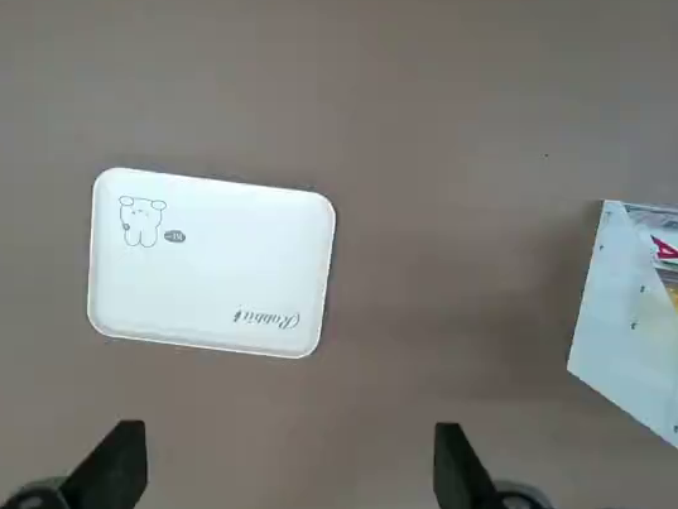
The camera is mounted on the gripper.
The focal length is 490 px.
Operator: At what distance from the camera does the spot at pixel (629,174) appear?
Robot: 0.653 m
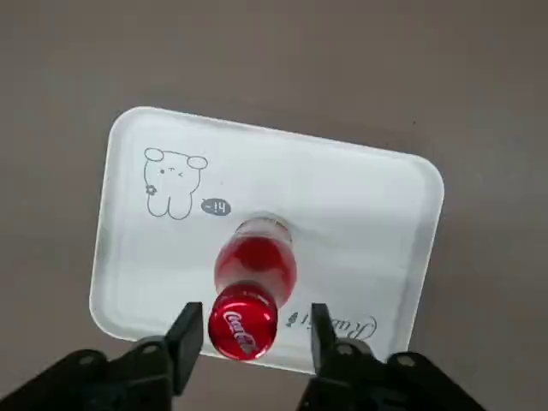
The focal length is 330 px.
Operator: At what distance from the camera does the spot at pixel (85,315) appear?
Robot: 0.329 m
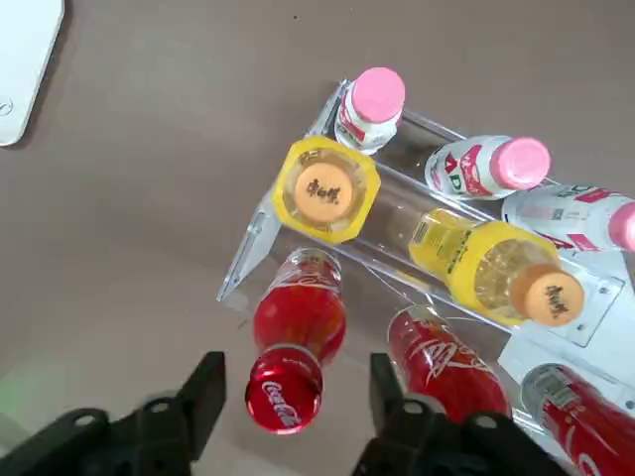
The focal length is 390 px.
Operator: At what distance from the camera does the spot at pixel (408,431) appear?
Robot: 0.093 m
